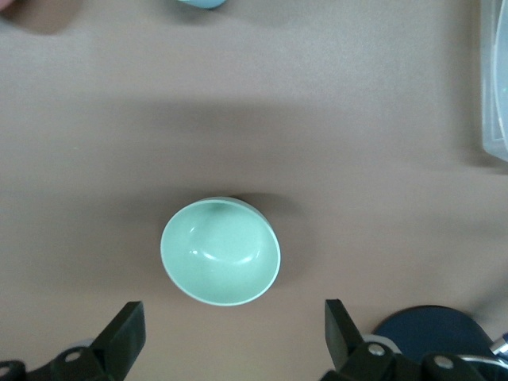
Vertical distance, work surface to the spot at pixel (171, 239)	37 millimetres
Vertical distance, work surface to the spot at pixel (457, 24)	0 millimetres
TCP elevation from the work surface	206 millimetres
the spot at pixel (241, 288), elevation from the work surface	34 millimetres
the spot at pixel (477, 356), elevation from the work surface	77 millimetres
